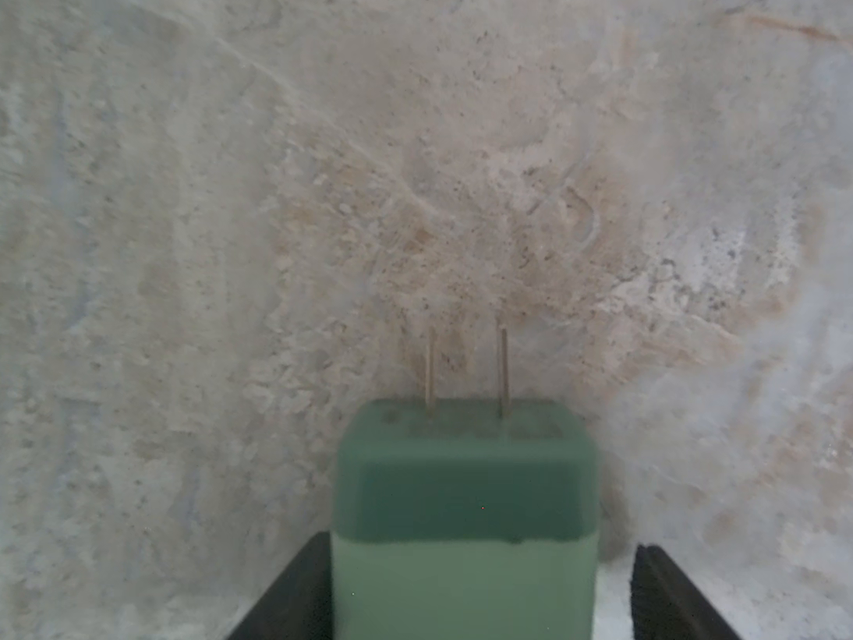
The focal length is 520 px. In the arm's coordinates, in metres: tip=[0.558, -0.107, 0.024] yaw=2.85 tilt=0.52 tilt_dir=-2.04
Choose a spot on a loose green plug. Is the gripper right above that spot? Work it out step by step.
Loose green plug: at (465, 473)
Where the gripper would land: (492, 546)
Error right in the image ≈ -0.005 m
Error up in the image ≈ 0.018 m
Image right, in the arm's axes = (cos(yaw), sin(yaw)) = (cos(2.85), sin(2.85)) = (-0.958, 0.287)
Image up, in the arm's axes = (-sin(yaw), cos(yaw)) = (-0.287, -0.958)
Move = error right × image right + error up × image up = -0.005 × (-0.958, 0.287) + 0.018 × (-0.287, -0.958) = (0.000, -0.019) m
New position = tip + move = (0.558, -0.107) + (0.000, -0.019) = (0.558, -0.126) m
Distance to move = √(0.000² + (-0.019)²) = 0.019 m
Lined up (within 0.02 m)? 0.019 < 0.02, so yes
